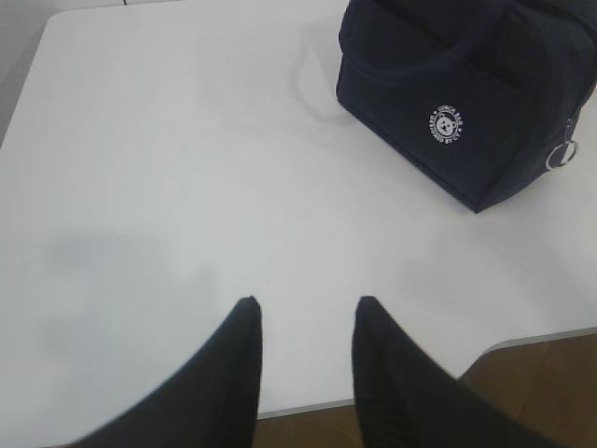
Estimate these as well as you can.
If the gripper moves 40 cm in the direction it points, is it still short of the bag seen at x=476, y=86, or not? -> No.
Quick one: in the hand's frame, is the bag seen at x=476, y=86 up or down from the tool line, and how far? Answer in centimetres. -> 3.1 cm up.
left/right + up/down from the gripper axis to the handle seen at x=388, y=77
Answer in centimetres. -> 6.9 cm to the right, 3.8 cm up.
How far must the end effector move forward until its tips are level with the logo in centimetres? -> 31.5 cm.
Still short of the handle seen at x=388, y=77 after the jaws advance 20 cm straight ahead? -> Yes.
